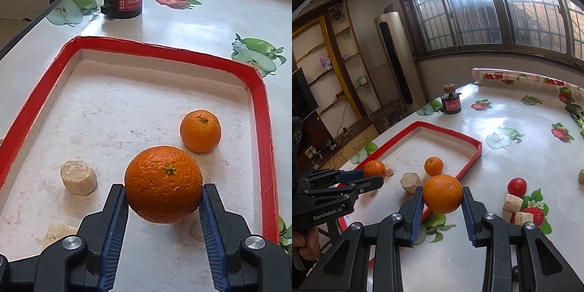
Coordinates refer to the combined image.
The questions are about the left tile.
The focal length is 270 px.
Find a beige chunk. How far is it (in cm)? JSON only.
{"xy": [79, 178], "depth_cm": 18.1}
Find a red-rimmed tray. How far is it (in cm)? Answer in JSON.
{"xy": [265, 114], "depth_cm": 23.2}
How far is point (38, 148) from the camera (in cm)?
21.4
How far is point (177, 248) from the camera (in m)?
0.17
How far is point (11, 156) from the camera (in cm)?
18.8
